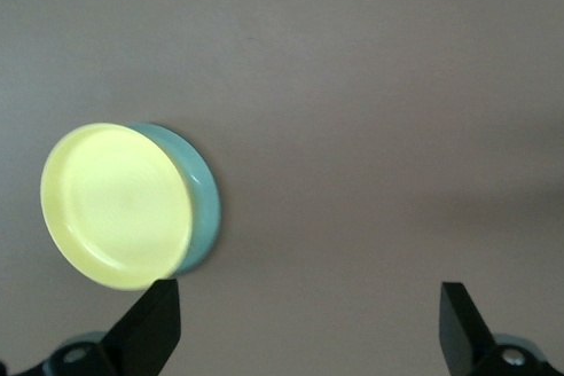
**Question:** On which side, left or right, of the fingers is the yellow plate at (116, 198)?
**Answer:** left

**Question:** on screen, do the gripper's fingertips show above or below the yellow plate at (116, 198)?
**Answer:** below

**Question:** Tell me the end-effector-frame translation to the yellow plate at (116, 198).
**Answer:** left by 237 mm / down by 51 mm / forward by 319 mm

